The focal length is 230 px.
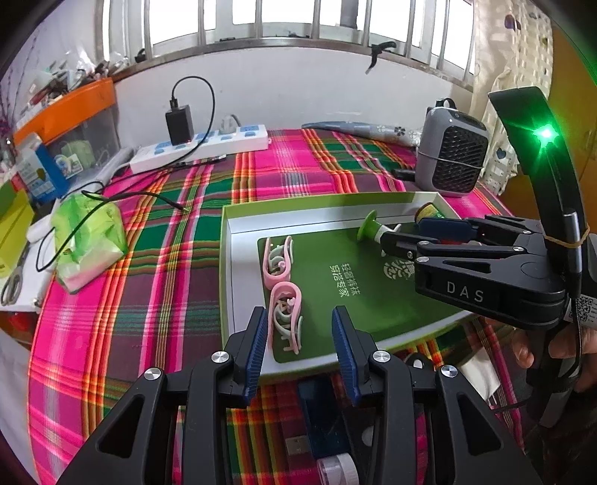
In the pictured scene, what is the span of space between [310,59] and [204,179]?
1.394 ft

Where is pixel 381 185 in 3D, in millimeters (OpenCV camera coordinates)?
(115, -94, 291)

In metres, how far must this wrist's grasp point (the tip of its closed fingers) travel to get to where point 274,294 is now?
0.03

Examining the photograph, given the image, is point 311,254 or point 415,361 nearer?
point 415,361

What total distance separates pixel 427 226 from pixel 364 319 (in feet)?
0.33

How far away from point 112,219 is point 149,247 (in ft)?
0.23

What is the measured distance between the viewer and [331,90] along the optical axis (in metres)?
0.49

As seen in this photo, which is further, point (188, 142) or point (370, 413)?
point (188, 142)

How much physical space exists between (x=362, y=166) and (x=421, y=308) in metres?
0.24

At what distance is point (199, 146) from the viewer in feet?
1.06

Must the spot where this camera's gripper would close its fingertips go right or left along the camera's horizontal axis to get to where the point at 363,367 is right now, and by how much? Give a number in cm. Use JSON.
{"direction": "right", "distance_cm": 2.4}

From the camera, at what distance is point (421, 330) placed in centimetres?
15.7

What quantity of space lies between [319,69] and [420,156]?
1.277 feet

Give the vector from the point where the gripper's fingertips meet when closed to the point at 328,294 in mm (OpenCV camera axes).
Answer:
(24, -3, 48)

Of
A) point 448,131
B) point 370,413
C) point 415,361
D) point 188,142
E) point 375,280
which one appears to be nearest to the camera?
point 370,413

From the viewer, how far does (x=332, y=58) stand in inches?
16.49

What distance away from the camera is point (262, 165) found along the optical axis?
0.32 m

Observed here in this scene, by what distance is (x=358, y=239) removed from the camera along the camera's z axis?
0.683ft

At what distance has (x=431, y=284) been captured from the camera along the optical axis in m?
0.10

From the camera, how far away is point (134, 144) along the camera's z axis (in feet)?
1.52

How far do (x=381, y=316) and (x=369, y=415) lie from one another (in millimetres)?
81

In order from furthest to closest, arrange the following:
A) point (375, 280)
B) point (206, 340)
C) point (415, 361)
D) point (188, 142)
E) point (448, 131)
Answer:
point (188, 142), point (448, 131), point (375, 280), point (206, 340), point (415, 361)

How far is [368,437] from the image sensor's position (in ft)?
0.31

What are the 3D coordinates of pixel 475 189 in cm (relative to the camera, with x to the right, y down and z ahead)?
(34.1, -12.3, 33.3)

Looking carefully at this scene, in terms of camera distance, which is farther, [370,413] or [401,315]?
[401,315]

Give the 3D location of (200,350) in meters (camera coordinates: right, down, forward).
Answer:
(-0.070, 0.070, 0.145)

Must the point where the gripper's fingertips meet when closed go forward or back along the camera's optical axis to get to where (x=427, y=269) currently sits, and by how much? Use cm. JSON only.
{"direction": "back", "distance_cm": 3.1}
